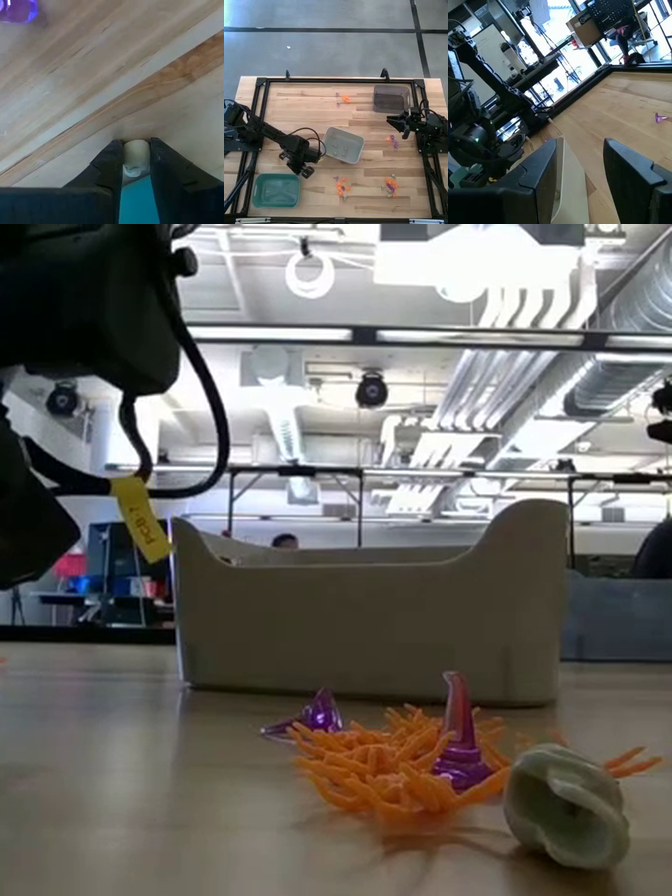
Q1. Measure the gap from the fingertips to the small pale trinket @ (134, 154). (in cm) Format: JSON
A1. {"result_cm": 1.0}

